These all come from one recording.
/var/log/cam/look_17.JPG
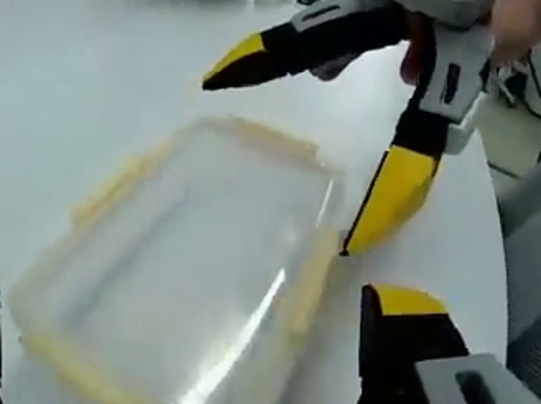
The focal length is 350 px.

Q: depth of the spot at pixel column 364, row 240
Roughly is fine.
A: around 14 cm
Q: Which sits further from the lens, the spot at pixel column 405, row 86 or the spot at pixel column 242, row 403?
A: the spot at pixel column 405, row 86
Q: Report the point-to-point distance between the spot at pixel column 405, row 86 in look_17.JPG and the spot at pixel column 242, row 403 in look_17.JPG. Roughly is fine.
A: around 50 cm
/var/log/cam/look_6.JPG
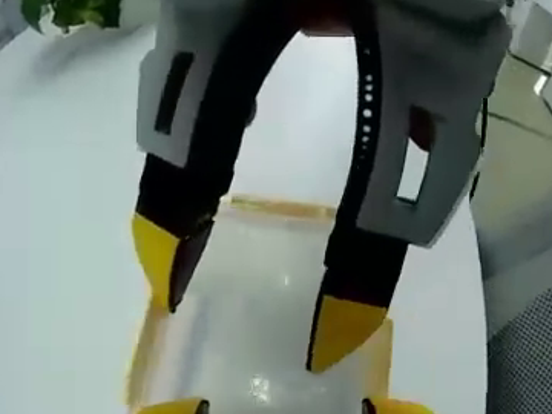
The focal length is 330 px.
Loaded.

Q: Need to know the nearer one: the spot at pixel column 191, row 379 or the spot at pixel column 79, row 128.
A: the spot at pixel column 191, row 379
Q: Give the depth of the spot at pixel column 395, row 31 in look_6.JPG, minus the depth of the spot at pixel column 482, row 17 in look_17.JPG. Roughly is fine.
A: -8 cm
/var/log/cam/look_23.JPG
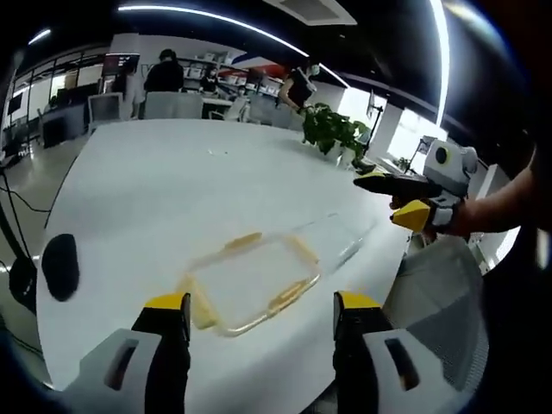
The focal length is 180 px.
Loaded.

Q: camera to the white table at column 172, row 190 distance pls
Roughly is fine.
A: around 34 cm
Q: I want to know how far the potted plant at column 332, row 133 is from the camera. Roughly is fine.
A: around 82 cm
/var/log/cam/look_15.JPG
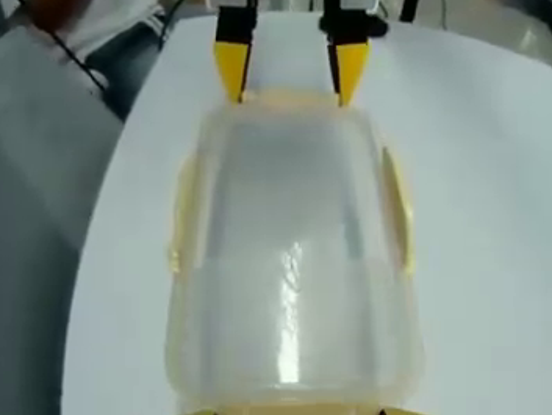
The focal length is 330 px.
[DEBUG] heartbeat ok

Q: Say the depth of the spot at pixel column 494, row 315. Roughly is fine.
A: around 21 cm
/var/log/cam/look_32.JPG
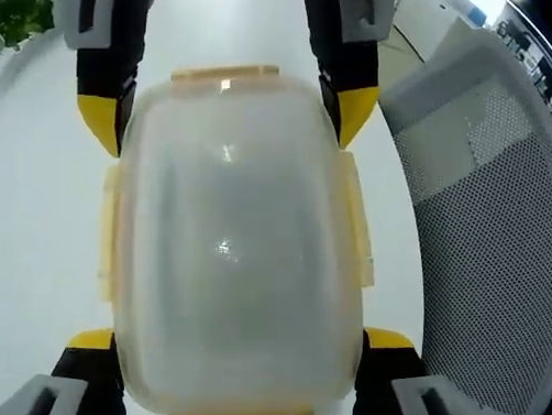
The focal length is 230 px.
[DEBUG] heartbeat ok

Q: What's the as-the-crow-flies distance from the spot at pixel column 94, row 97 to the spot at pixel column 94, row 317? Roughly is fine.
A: around 16 cm
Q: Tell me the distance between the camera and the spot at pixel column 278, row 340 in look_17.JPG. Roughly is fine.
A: around 21 cm
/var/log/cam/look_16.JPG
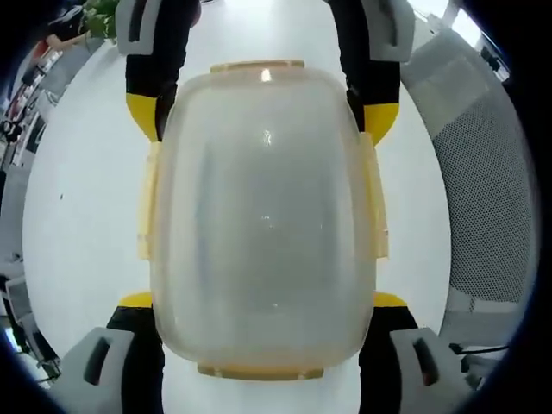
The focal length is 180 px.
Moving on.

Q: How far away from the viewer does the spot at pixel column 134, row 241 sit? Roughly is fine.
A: around 15 cm
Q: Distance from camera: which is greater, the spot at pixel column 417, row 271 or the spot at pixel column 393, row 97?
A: the spot at pixel column 417, row 271
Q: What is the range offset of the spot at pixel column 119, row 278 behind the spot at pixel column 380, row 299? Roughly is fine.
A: around 6 cm
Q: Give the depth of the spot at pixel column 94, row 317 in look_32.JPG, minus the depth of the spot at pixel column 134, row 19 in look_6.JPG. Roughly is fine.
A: -39 cm
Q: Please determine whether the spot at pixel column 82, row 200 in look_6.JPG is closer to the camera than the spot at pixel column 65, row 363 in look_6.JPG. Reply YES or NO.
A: NO
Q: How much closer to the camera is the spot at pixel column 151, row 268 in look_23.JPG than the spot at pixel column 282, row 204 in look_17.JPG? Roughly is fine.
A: 10 cm
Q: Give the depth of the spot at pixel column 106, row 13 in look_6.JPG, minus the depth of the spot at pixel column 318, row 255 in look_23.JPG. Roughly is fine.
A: 16 cm
